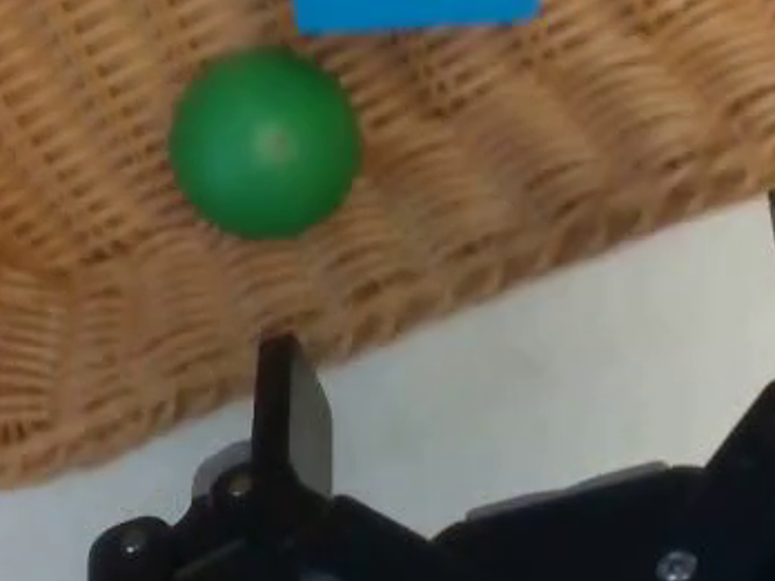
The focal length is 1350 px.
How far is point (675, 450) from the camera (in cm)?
40.8
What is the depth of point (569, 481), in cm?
41.3
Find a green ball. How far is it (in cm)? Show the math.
Pixel: (263, 125)
Edges: (199, 76), (333, 210)
Size in the image = √((333 - 199)² + (210 - 76)²) = 190 px
Real size ≈ 4.2 cm
Depth = focal length · real size / size in the image = 1350 · 4.2 / 190 = 29.8 cm
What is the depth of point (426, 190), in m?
0.321
